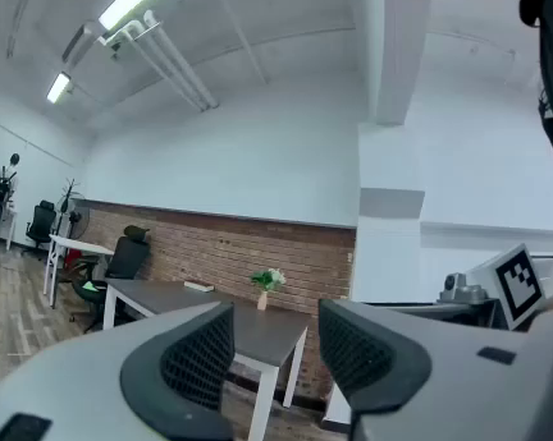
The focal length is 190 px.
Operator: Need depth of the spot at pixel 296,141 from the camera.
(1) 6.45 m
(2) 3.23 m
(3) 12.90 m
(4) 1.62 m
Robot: (4)
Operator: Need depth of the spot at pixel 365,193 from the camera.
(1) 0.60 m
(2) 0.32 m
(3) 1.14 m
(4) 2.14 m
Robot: (3)
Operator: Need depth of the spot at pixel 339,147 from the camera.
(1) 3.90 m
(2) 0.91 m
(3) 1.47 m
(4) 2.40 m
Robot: (3)
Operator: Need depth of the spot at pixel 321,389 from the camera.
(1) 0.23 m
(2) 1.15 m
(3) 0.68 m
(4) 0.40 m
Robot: (2)
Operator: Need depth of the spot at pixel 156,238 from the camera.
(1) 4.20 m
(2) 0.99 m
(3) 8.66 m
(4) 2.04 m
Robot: (4)
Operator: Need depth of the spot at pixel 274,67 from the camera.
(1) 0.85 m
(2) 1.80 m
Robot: (2)
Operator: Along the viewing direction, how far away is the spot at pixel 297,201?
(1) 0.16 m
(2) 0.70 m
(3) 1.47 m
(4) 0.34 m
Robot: (3)
